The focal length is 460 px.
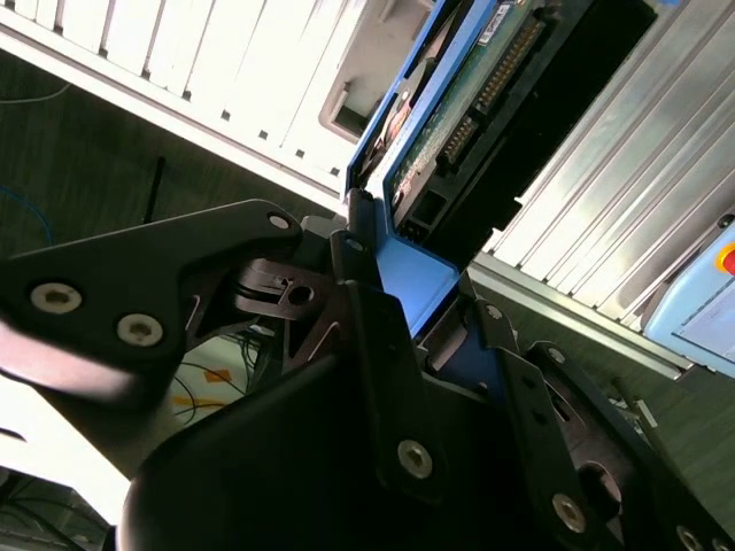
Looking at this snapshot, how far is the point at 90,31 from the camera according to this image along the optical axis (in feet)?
1.334

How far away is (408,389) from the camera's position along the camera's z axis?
80mm

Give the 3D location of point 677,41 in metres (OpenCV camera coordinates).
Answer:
(0.281, -0.210, 0.407)

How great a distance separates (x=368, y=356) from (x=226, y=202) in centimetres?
137.2

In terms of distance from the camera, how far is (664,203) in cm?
48.6

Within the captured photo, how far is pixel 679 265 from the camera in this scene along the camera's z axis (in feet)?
1.716

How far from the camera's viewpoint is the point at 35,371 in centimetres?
6.4

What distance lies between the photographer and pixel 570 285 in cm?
54.0

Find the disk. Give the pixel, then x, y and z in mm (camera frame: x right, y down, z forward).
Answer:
(459, 109), at (26, -45, 126)

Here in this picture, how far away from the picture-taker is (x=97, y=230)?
4.661 feet

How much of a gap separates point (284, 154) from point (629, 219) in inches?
14.98

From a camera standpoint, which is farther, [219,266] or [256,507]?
[219,266]

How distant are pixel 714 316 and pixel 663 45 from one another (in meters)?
0.308

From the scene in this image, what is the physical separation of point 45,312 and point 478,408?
0.078m

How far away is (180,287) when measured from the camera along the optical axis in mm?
82

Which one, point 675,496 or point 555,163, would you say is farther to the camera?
point 555,163

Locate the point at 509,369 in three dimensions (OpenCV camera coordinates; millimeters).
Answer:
(32, 21, 101)

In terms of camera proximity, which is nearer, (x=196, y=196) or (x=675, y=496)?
(x=675, y=496)
